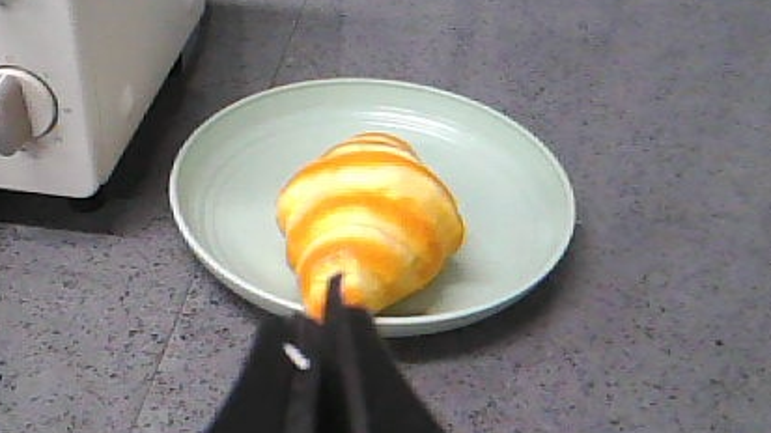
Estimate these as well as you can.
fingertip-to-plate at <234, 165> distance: 0.371 m.
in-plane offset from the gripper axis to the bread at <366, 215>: 0.022 m right, 0.093 m down.
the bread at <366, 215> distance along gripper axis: 0.244 m.
